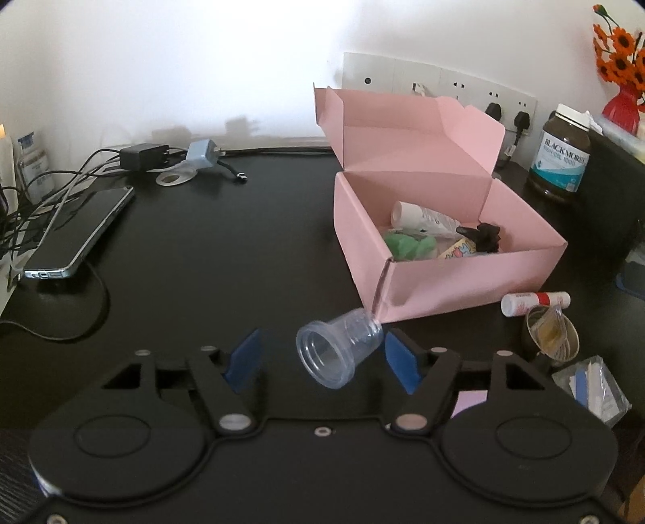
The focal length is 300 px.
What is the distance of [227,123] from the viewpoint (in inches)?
16.88

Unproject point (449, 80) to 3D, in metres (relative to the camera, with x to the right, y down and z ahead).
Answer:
(0.221, -0.318, 0.421)

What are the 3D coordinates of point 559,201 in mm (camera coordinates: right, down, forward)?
(399, -103, 385)

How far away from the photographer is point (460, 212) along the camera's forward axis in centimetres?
29.2

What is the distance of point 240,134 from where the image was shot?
1.460 ft

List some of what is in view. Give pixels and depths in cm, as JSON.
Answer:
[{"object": "dark bench", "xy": [210, 258], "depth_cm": 24.2}, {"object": "pink box", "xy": [452, 278], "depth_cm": 17.9}]

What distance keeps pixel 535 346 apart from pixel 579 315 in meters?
0.11

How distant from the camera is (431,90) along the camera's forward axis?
43.1 centimetres

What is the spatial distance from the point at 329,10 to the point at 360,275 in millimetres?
408

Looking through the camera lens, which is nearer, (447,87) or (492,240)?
(492,240)

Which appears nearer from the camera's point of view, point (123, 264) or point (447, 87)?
point (123, 264)

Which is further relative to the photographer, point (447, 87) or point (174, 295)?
point (447, 87)

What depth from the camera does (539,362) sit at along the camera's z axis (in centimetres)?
15.4

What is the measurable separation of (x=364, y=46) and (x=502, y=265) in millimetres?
397

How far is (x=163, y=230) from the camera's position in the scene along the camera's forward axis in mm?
267

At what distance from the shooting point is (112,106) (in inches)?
14.02

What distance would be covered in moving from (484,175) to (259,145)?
0.35 meters

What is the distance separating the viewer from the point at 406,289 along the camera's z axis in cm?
17.6
